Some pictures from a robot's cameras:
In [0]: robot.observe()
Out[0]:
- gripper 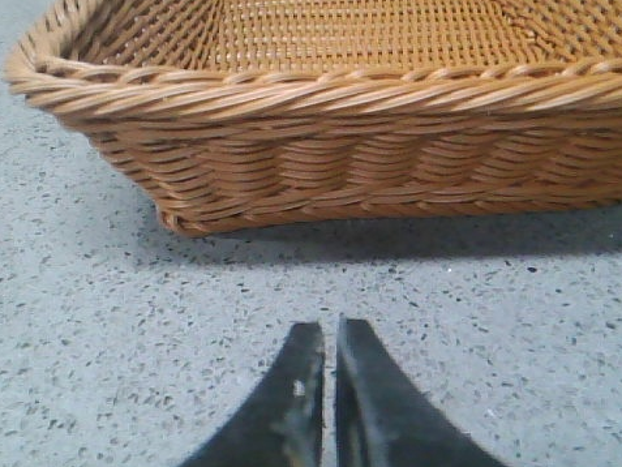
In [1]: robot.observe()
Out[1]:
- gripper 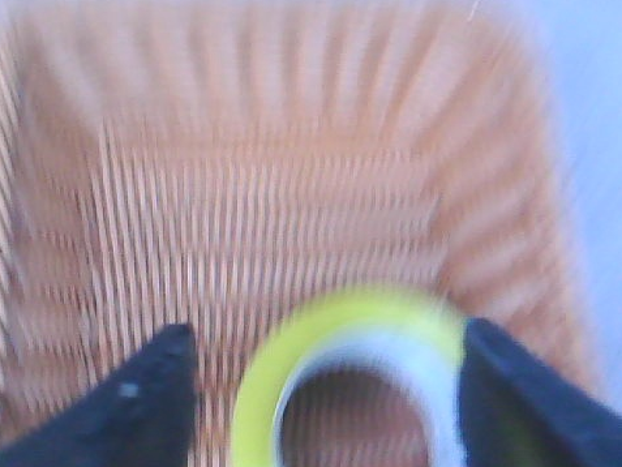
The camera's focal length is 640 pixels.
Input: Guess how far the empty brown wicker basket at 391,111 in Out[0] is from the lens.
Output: 163 mm
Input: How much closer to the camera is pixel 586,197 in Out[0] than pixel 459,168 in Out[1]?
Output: 99 mm
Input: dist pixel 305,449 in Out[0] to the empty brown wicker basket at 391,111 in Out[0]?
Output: 104 mm
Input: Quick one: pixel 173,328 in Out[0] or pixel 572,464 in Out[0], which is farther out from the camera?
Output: pixel 173,328 in Out[0]
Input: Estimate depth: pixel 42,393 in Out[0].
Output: 172 mm
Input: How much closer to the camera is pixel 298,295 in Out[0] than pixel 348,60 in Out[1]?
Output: 99 mm
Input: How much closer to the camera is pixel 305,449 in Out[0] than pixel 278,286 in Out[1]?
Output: 225 mm
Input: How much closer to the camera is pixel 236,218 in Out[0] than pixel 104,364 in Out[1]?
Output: 68 mm
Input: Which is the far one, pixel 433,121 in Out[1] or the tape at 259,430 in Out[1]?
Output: pixel 433,121 in Out[1]
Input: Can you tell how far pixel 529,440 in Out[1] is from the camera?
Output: 82 mm
